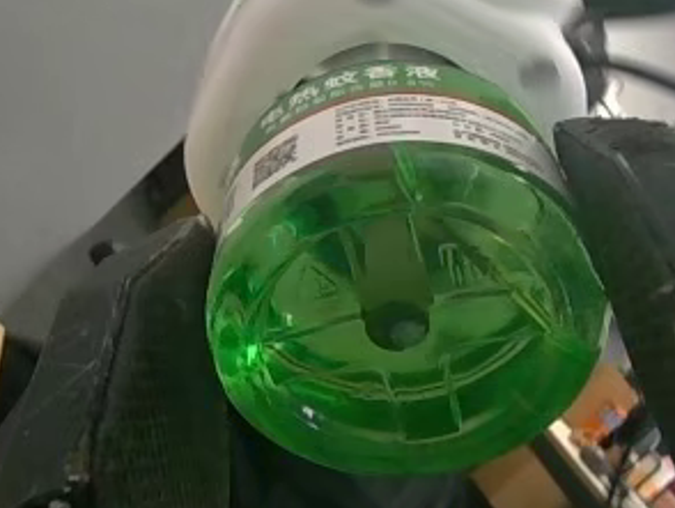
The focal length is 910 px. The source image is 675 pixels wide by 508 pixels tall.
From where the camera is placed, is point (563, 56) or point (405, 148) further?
point (563, 56)

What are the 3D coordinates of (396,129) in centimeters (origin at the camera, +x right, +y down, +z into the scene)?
(0.6, -1.3, 9.5)

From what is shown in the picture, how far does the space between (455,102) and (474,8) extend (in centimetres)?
3.0

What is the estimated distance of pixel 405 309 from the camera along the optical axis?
100 millimetres

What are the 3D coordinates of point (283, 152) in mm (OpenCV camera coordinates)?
(-6, -11, 99)

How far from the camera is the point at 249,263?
0.097 m

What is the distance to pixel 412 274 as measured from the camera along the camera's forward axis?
0.098m

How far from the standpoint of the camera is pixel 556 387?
0.103 m

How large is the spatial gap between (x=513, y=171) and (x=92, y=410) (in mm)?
48

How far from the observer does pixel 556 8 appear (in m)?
0.135

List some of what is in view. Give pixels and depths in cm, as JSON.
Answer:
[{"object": "white heater", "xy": [407, 12], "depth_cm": 12.1}, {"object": "bottle", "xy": [400, 267], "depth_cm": 9.8}]

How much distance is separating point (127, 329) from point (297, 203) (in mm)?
23

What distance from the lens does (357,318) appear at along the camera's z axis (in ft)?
0.332

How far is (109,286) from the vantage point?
91 millimetres

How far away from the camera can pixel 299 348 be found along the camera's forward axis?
4.04 inches
